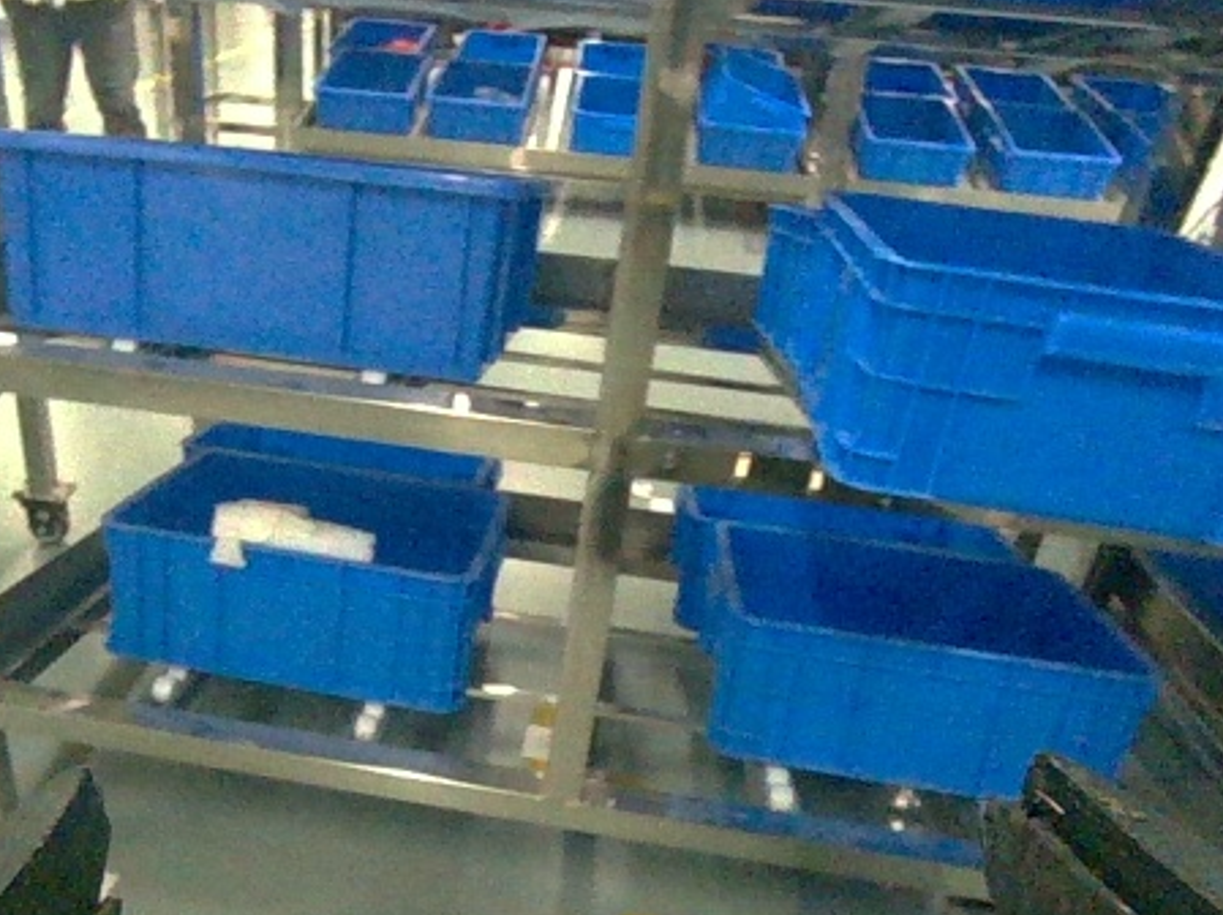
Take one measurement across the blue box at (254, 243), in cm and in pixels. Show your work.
Physical span ≈ 17.3 cm
Edge pixels: (244, 353), (264, 153)
Span in pixels = √((264 - 244)² + (353 - 153)²) = 201 px
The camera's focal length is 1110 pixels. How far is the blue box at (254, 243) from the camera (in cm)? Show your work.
Depth = focal length · physical span / span in pixels = 1110 · 17.3 / 201 = 95.5 cm
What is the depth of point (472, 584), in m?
1.182
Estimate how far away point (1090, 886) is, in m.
0.089
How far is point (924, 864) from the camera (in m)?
1.083
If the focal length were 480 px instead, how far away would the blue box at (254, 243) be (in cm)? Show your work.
Depth = focal length · physical span / span in pixels = 480 · 17.3 / 201 = 41.3 cm
